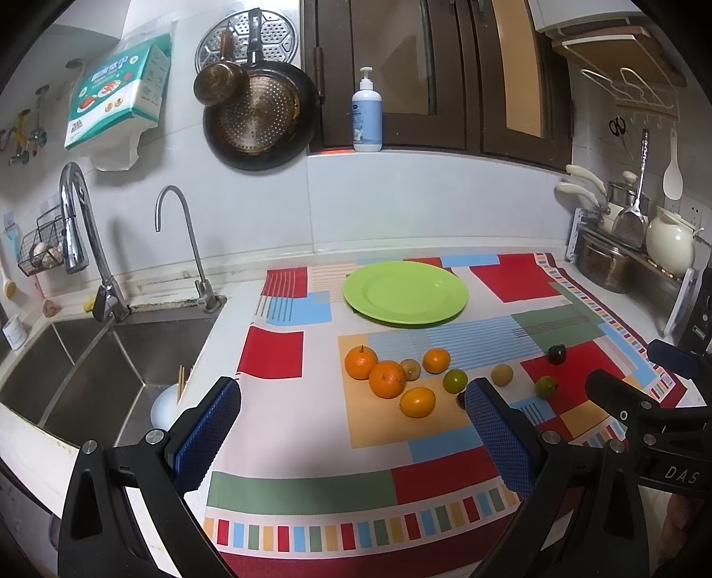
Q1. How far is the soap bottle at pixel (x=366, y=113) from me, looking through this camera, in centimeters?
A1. 43.8 centimeters

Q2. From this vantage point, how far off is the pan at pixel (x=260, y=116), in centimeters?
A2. 37.9 centimeters

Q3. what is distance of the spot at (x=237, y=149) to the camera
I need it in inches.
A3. 16.1 inches

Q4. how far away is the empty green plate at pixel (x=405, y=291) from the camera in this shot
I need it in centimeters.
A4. 48.8 centimeters

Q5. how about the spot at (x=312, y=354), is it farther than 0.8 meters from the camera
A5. no

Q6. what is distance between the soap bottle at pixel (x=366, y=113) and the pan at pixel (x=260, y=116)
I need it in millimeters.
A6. 201 millimeters

